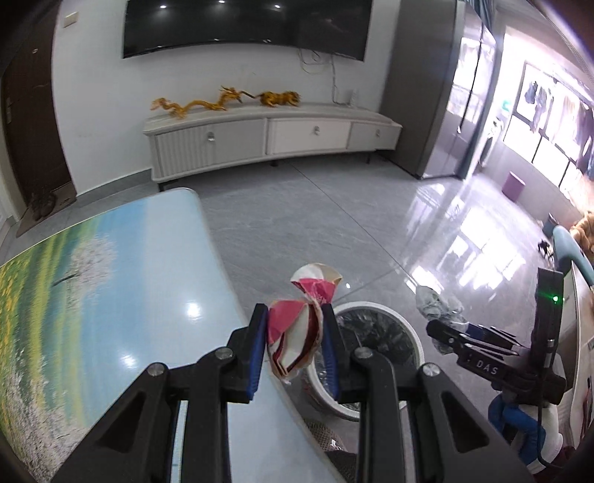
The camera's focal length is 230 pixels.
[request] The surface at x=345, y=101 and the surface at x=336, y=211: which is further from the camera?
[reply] The surface at x=345, y=101.
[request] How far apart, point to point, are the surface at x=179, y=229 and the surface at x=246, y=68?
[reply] ~128.0 cm.
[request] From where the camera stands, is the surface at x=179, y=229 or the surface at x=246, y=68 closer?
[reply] The surface at x=179, y=229.
